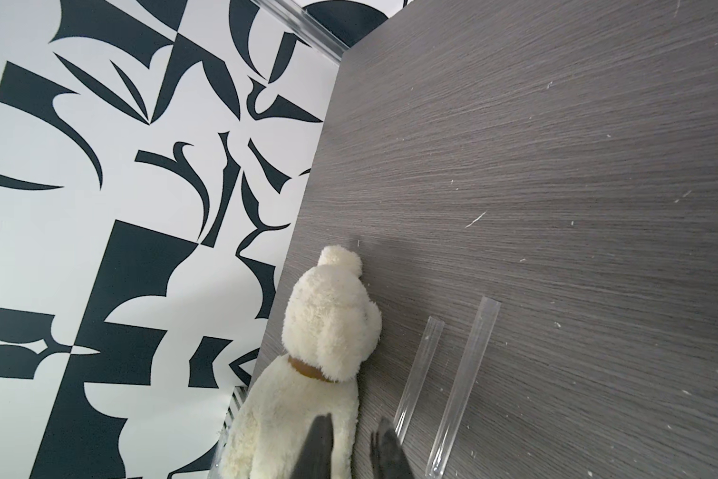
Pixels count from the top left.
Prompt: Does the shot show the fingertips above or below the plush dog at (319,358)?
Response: The fingertips appear below the plush dog at (319,358) in the shot.

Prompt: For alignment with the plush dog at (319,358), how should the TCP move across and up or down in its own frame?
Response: It's 4.4 cm left and 13.0 cm down in the gripper's frame.

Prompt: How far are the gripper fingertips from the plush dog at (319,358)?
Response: Close to 21.3 cm.

